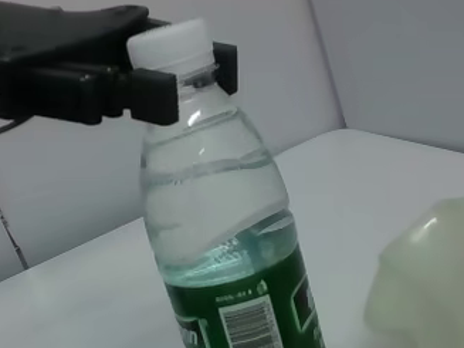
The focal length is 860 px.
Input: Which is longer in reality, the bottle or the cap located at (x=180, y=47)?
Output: the bottle
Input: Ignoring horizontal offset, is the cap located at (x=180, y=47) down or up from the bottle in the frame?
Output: up
